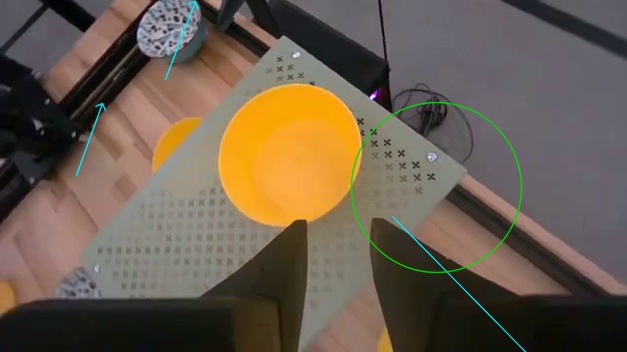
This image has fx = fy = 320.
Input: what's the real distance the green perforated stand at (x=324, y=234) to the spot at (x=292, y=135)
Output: approx 94 millimeters
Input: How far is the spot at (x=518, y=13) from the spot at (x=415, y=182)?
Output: Looks like 1430 millimeters.
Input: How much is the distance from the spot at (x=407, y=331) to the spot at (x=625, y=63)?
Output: About 1600 millimeters.
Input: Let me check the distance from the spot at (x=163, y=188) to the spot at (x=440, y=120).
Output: Best guess: 1137 millimeters.
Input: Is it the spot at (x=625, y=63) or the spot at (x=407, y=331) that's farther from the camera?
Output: The spot at (x=625, y=63) sits farther back.
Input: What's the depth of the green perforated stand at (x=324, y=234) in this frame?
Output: Depth: 278 millimeters.
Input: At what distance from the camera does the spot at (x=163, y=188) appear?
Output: The depth is 328 millimeters.
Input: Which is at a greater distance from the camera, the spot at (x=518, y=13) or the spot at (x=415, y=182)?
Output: The spot at (x=518, y=13) is farther.
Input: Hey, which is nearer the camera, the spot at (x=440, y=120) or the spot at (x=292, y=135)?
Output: The spot at (x=292, y=135).
